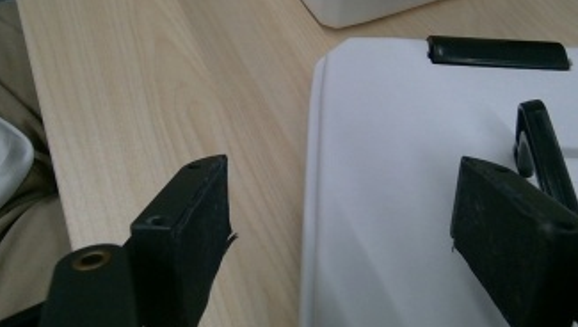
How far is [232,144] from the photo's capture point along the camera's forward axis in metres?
0.192

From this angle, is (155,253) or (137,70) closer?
(155,253)

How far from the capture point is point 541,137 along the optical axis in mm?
120

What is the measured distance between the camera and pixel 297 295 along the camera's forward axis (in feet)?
0.525

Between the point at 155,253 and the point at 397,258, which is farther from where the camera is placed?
the point at 397,258

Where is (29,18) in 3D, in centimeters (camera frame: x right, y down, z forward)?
(-15.3, -8.6, 23.0)

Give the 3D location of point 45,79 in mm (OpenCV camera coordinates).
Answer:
(-131, -46, 210)

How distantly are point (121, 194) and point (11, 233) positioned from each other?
141mm

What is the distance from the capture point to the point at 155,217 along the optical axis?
2.95 inches

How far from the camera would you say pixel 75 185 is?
18.3 cm

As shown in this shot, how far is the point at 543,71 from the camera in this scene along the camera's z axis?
7.01 inches

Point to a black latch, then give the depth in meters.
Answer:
(497, 52), 0.180 meters

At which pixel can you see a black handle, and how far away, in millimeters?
[541, 153], 116 millimeters

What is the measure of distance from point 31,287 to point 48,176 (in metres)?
0.096

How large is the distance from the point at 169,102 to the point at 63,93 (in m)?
0.057

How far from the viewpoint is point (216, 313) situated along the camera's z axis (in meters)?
0.158

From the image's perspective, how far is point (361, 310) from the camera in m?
0.133

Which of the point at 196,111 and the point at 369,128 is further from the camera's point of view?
the point at 196,111
